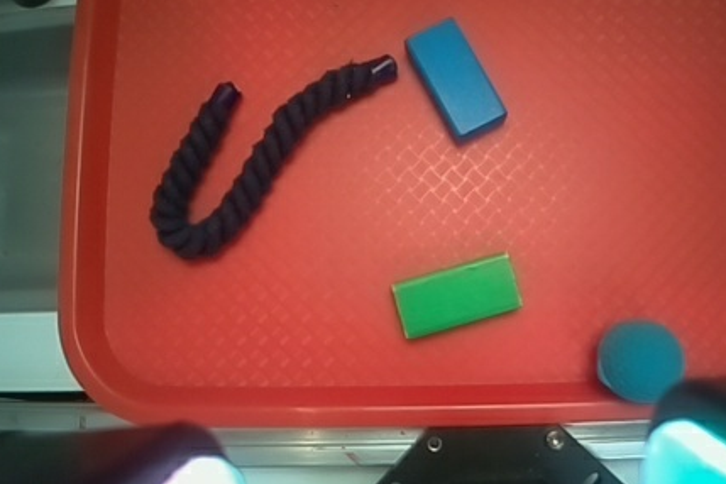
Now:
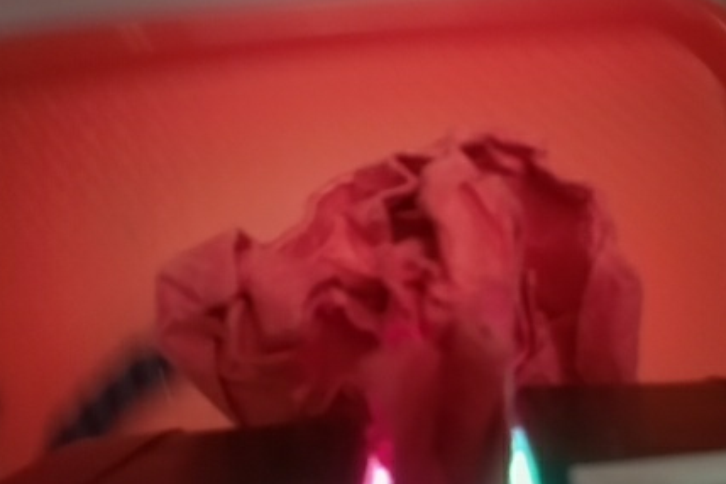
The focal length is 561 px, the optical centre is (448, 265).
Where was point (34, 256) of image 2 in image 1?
[281, 15]
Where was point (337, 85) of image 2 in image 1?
out of view
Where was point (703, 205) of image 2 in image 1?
out of view
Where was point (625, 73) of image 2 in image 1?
out of view
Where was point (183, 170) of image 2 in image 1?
out of view
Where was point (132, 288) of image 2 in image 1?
[340, 44]
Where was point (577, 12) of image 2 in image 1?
out of view
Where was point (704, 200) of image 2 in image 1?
out of view
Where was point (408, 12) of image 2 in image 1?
out of view
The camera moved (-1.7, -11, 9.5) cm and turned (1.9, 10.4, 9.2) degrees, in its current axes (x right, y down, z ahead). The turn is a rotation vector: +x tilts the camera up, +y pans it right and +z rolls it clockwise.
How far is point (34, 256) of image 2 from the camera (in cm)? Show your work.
In image 1: (281, 15)
Lens distortion: too large to triangulate
Estimated depth ~ 20.4 cm
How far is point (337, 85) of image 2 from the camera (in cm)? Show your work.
In image 1: out of view, so can't triangulate
Estimated depth ~ 23.1 cm
